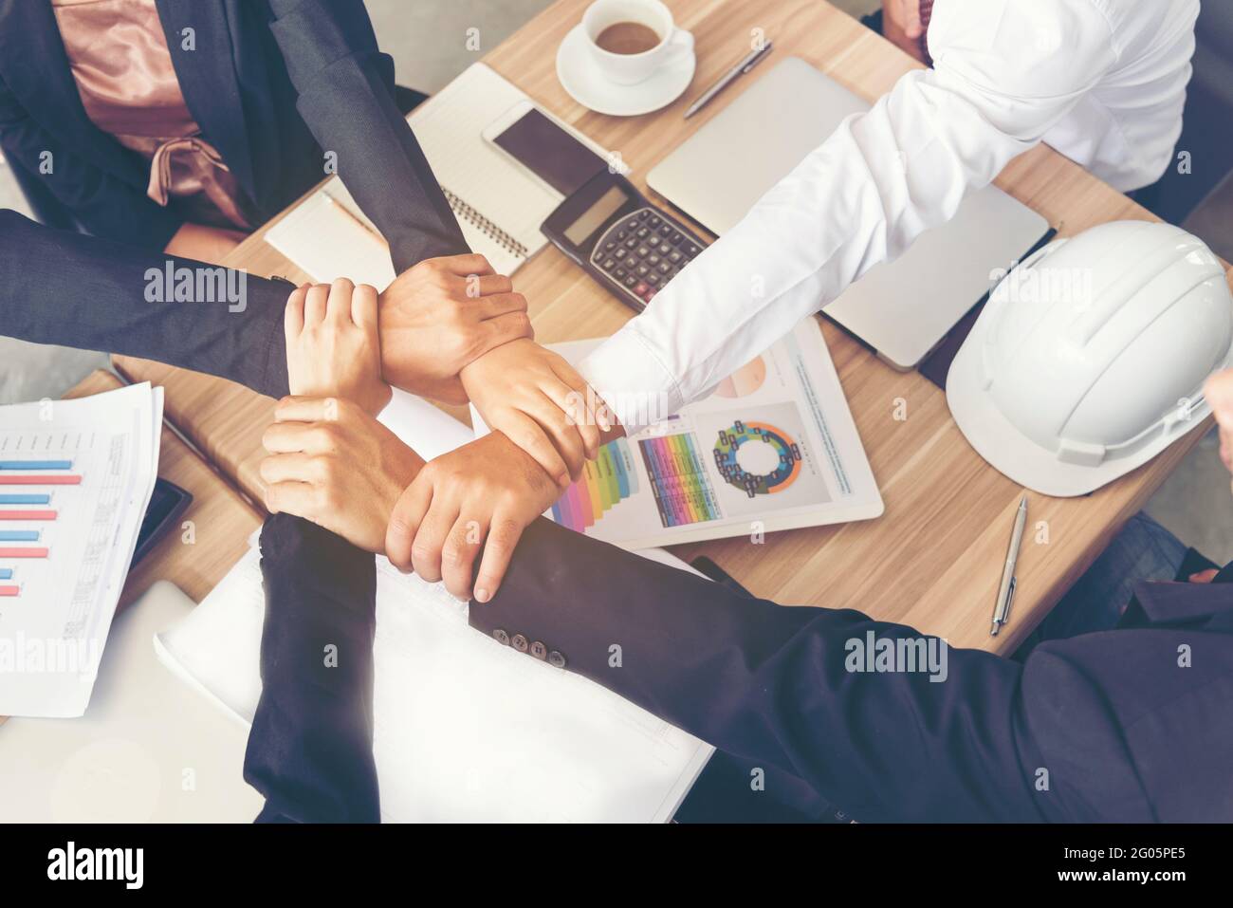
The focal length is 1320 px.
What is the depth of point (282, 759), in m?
1.01
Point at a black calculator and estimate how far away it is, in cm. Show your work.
Position in the image: (621, 238)
Edges: (560, 204), (678, 270)
Size in the image = sqrt((678 - 560)**2 + (270 - 204)**2) = 135 px
Physical size ~ 13.0 cm
Depth = focal length * physical size / size in the image = 1320 * 13.0 / 135 = 127.1 cm
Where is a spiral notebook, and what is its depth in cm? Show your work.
Position in the image: (459, 174)
Edges: (288, 258), (570, 127)
Size in the image = sqrt((570 - 288)**2 + (258 - 127)**2) = 311 px
Physical size ~ 30.5 cm
Depth = focal length * physical size / size in the image = 1320 * 30.5 / 311 = 129.5 cm
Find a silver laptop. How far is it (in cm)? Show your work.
Position in the image: (888, 290)
Edges: (707, 123), (984, 294)
Size in the image = sqrt((984 - 707)**2 + (294 - 123)**2) = 326 px
Physical size ~ 31.4 cm
Depth = focal length * physical size / size in the image = 1320 * 31.4 / 326 = 127.1 cm
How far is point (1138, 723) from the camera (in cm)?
92.2
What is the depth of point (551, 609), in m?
1.05
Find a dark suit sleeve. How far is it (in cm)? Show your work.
Position in the image: (776, 682)
Edges: (509, 579), (1032, 791)
Size in the image = sqrt((1032 - 509)**2 + (791 - 579)**2) = 564 px
Physical size ~ 43.3 cm
Depth = focal length * physical size / size in the image = 1320 * 43.3 / 564 = 101.3 cm
